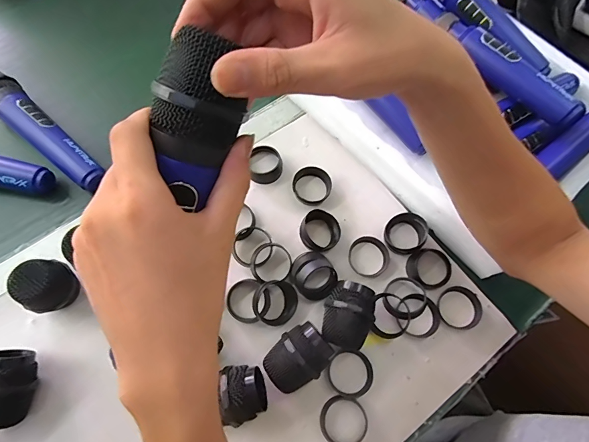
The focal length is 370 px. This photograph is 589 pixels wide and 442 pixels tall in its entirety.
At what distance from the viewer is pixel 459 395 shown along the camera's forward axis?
0.375 m

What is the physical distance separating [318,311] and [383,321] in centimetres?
7.0

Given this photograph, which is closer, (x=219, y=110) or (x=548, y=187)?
(x=219, y=110)

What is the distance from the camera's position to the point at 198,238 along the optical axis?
184 mm

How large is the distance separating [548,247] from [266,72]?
10.73 inches

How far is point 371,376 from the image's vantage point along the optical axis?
0.369m

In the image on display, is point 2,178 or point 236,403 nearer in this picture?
point 236,403

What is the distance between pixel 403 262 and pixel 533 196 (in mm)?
154

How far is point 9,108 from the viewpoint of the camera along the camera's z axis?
1.389 feet

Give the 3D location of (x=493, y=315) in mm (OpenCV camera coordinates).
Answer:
(210, 99, 397)

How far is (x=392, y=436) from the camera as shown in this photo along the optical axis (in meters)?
0.353

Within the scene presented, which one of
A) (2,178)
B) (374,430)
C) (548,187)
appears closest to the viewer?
(548,187)

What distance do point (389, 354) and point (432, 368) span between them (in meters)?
0.045

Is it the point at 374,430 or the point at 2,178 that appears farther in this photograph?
the point at 2,178

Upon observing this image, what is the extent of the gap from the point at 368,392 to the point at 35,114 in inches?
18.57

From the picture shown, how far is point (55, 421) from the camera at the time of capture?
0.339 meters

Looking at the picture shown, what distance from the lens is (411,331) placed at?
0.386 metres

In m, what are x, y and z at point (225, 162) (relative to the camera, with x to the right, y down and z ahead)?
(-0.038, -0.032, 0.201)

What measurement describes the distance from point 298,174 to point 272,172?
0.031 meters

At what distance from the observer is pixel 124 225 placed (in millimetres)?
162

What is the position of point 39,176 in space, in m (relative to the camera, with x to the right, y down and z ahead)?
(-0.280, -0.049, 0.406)

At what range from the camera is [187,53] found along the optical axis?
0.171 metres

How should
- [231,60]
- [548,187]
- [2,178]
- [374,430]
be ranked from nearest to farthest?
[231,60]
[548,187]
[374,430]
[2,178]
